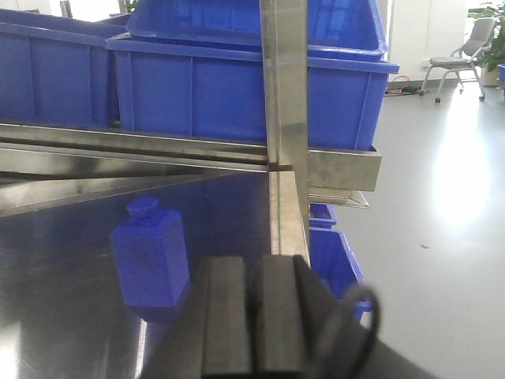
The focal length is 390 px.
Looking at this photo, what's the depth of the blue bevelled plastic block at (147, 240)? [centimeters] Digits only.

30.3

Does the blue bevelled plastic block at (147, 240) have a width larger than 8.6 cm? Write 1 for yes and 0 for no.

0

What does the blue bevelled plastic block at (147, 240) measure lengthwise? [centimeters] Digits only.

9.3

